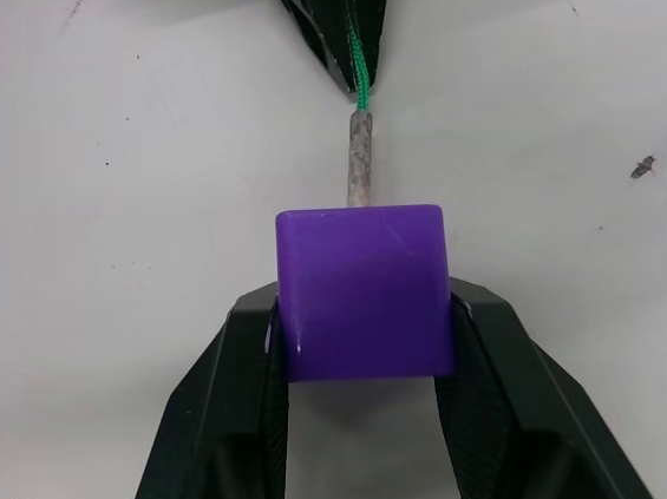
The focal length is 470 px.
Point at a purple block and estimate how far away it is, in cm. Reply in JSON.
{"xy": [367, 290], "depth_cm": 7.7}
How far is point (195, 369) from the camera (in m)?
0.068
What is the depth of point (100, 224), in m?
0.111
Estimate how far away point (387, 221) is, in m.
0.080
